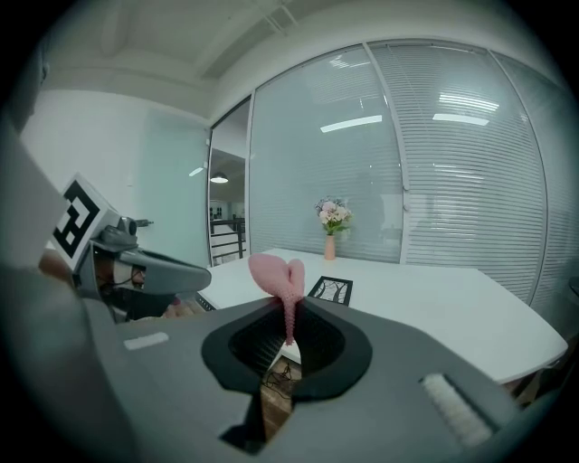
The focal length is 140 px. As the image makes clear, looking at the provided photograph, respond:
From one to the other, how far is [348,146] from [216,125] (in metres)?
1.89

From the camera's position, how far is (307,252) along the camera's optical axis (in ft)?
2.68

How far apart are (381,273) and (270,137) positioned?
44.26 inches

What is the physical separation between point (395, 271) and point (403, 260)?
126 millimetres

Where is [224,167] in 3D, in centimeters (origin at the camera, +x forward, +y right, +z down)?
(211.8, -115.4, -106.5)

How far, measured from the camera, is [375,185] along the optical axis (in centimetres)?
60.2

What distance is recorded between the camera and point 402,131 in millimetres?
480

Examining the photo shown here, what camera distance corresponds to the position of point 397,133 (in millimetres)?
493

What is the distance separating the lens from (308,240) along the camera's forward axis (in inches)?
32.94

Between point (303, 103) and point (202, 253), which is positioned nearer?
point (303, 103)

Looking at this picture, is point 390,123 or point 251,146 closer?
point 390,123

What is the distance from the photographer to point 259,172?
3.365 ft

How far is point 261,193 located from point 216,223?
148.8 centimetres

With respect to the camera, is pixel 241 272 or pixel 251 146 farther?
pixel 251 146

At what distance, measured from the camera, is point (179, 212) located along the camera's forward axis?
1362 mm

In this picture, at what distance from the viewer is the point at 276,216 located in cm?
96.2

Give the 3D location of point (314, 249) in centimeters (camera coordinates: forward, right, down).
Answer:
(82.0, 14.1, 12.3)

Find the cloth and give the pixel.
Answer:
(279, 276)
